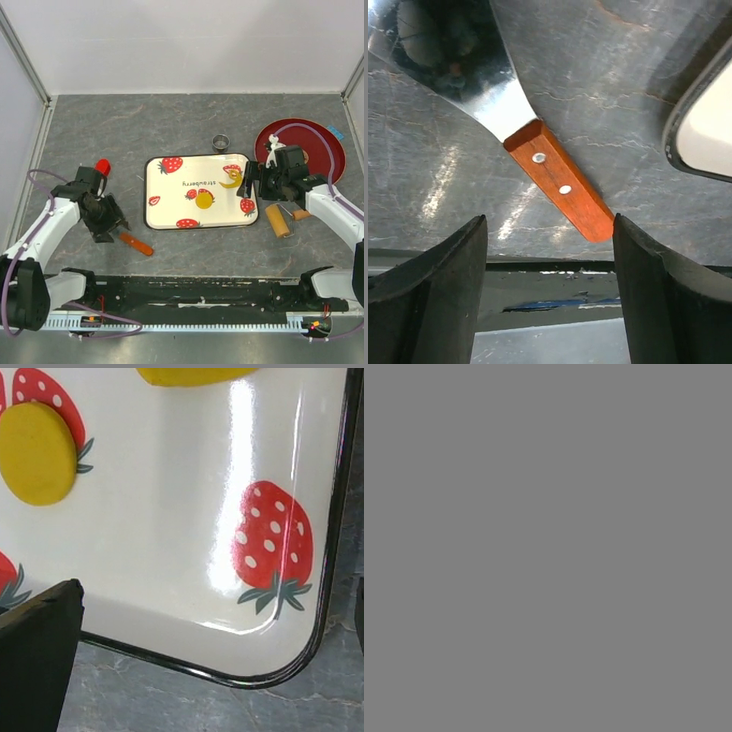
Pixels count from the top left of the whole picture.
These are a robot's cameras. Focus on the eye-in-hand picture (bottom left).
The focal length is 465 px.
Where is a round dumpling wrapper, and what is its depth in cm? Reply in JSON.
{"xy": [35, 453], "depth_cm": 24.3}
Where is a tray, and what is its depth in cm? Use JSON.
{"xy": [177, 557], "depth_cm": 23.5}
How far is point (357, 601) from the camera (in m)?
0.15
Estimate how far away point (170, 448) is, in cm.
22.0
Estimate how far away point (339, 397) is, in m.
0.18
